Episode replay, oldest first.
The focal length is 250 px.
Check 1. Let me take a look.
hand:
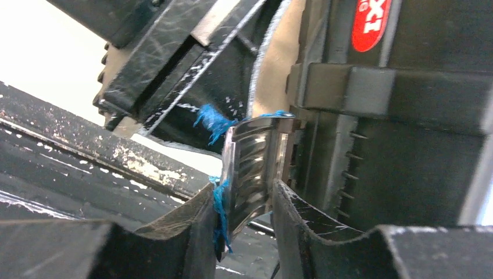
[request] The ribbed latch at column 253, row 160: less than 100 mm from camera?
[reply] no
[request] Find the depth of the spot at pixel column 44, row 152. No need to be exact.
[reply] 244 mm
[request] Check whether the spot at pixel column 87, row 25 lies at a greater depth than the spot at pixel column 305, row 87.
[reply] no
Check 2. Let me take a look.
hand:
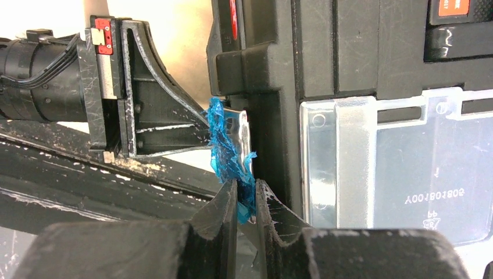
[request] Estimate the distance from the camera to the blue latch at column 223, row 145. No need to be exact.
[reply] 148 mm
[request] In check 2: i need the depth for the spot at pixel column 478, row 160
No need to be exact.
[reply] 134 mm
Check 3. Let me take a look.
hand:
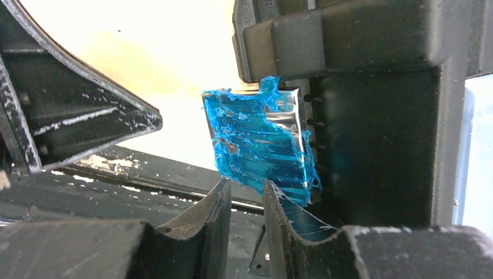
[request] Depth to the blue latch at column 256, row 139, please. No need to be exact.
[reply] 147 mm
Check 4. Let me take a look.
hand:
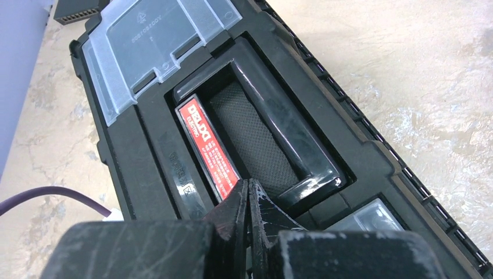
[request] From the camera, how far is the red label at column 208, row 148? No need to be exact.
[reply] 165 mm
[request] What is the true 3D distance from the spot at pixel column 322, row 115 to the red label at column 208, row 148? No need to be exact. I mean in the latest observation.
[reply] 74 mm
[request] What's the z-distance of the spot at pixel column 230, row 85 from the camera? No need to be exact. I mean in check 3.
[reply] 256 mm
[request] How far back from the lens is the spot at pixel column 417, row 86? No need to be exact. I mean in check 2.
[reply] 122 mm
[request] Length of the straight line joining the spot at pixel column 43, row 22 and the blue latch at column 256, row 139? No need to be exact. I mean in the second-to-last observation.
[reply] 213 mm
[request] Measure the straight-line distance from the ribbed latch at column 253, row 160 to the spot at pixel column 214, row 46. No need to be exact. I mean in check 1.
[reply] 69 mm
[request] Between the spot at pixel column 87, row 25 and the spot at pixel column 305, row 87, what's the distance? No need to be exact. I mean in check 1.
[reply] 129 mm
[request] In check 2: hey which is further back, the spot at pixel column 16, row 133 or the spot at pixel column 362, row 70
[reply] the spot at pixel column 16, row 133
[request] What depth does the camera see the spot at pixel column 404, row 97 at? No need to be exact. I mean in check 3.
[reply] 78 mm
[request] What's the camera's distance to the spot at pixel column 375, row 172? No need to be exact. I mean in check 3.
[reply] 98 mm
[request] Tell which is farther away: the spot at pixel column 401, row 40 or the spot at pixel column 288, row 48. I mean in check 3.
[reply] the spot at pixel column 288, row 48
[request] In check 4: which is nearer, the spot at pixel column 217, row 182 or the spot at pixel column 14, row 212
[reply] the spot at pixel column 217, row 182
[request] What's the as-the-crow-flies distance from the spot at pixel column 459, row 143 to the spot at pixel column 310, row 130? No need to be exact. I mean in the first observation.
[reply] 91 mm
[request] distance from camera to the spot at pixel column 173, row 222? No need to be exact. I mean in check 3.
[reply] 82 mm
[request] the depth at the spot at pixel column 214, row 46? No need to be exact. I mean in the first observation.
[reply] 94 mm
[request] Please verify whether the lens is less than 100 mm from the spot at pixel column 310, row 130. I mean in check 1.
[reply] no
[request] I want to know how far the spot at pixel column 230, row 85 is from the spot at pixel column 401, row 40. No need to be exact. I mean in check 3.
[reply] 201 mm
